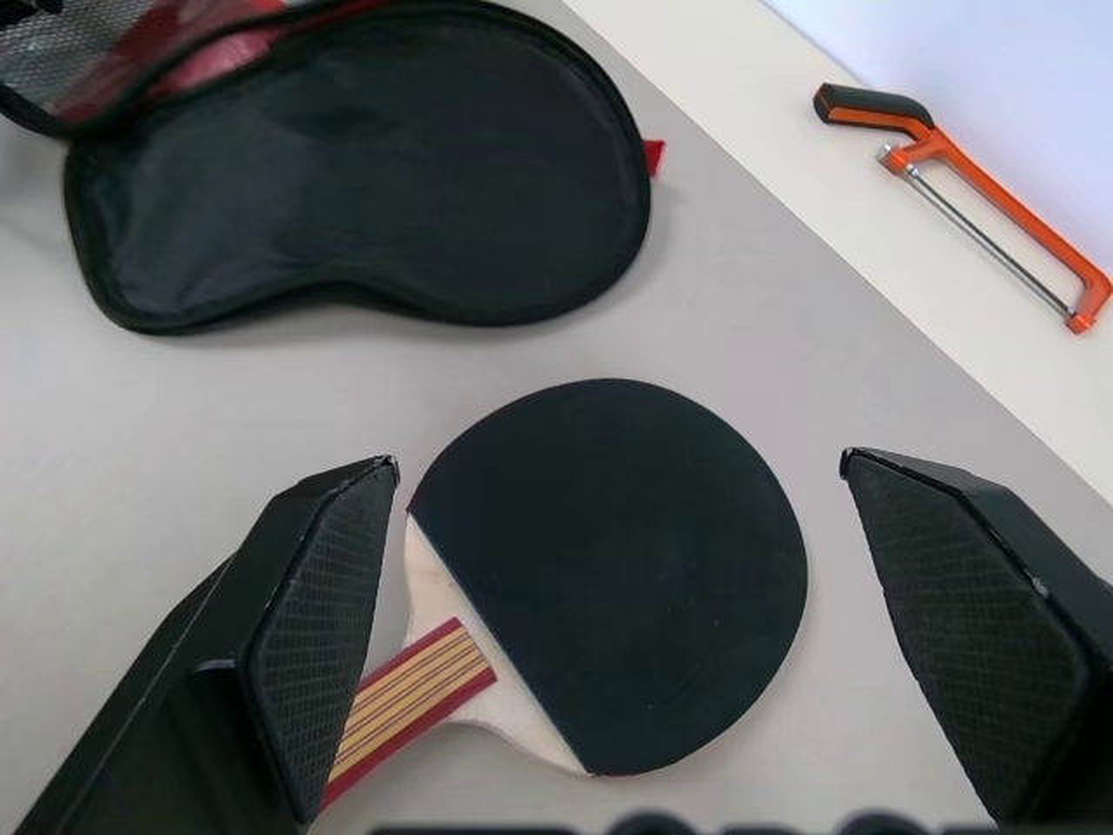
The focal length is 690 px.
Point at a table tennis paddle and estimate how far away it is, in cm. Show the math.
Position in the image: (609, 566)
Edge pixels: (537, 393), (574, 770)
Apparent size = sqrt((574 - 537)^2 + (770 - 393)^2) = 379 px
Actual size ≈ 13.8 cm
Distance = focal length * actual size / apparent size = 690 * 13.8 / 379 = 25.1 cm
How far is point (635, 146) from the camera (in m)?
0.369
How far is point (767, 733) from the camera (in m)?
0.243
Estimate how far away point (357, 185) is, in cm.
32.0
